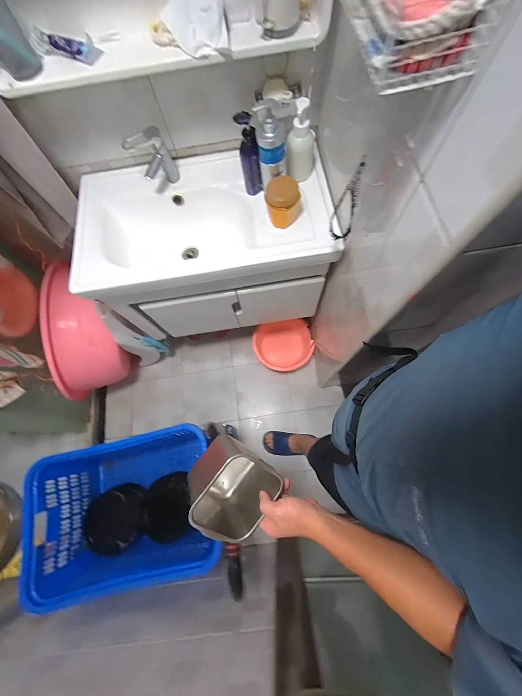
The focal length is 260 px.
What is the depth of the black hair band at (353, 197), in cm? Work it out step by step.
Edges: (364, 156), (345, 239)
Real size ≈ 18.7 cm
Apparent size = √((364 − 345)² + (239 − 156)²) = 85 px
Depth = focal length × real size / apparent size = 260 × 18.7 / 85 = 57.2 cm
